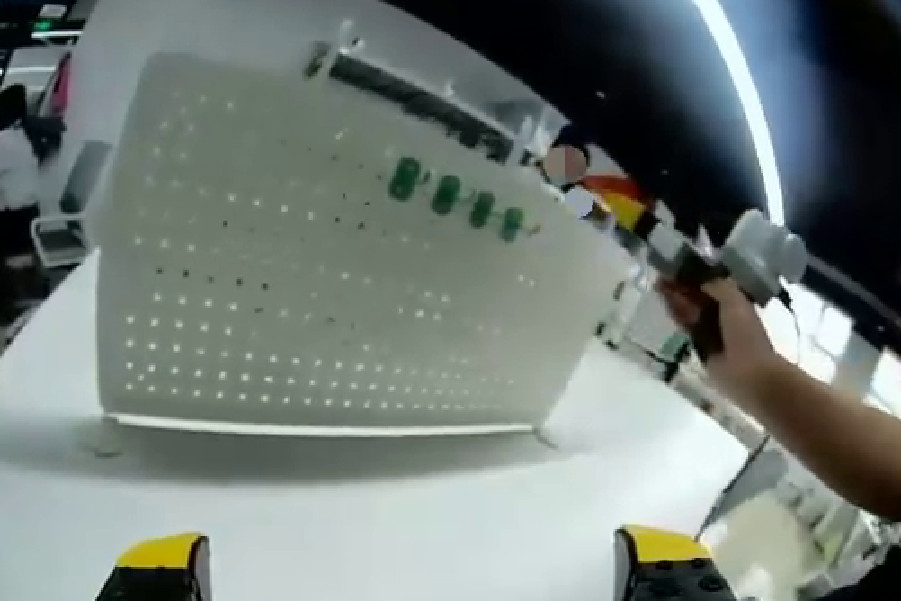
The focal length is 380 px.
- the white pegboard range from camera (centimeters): 33.1
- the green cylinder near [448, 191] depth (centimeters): 37.5
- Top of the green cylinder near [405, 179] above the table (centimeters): 33.1
